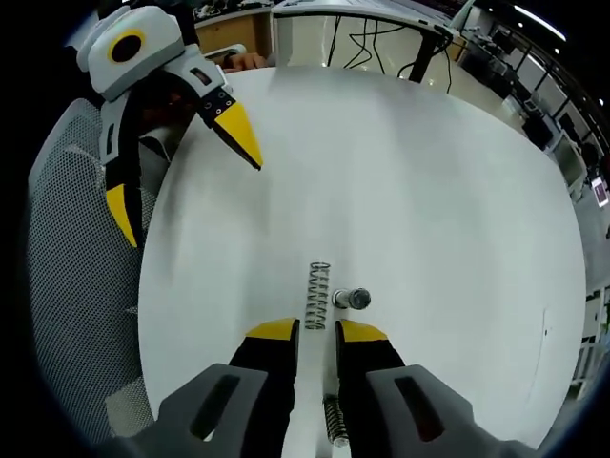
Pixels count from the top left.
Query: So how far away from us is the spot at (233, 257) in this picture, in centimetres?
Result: 16.1 centimetres
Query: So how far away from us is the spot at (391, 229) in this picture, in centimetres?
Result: 17.3 centimetres
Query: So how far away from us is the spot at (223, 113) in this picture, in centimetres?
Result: 10.6 centimetres
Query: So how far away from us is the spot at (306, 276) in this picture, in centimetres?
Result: 15.8 centimetres
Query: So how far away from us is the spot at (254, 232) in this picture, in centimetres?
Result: 16.9 centimetres
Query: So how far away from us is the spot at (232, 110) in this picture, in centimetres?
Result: 10.7 centimetres
